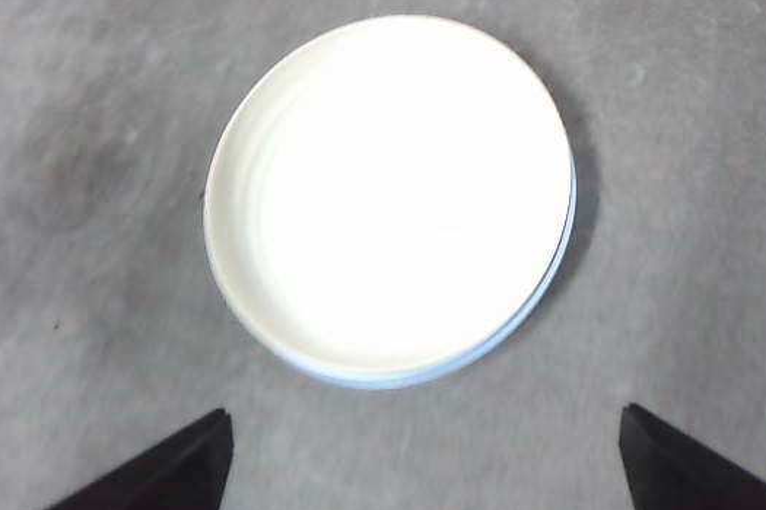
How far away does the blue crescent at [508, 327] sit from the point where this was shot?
12.8 inches.
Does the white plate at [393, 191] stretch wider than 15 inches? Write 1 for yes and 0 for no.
0
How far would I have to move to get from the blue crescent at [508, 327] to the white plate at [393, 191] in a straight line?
4.4 inches.
